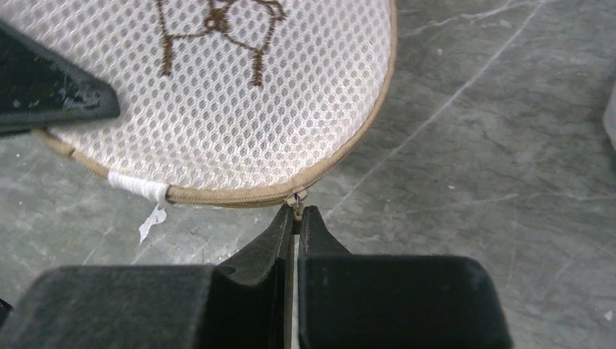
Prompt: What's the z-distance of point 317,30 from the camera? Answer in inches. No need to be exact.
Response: Seen from the camera, point 317,30 lies at a depth of 5 in.

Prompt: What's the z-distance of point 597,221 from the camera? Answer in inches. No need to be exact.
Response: Seen from the camera, point 597,221 lies at a depth of 9 in.

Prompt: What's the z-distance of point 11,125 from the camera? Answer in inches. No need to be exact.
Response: Seen from the camera, point 11,125 lies at a depth of 4 in.

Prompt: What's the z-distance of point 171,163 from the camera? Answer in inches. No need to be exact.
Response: Seen from the camera, point 171,163 lies at a depth of 5 in.

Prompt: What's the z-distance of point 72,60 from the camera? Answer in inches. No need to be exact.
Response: Seen from the camera, point 72,60 lies at a depth of 5 in.

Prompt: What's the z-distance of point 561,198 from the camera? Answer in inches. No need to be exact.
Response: Seen from the camera, point 561,198 lies at a depth of 9 in.

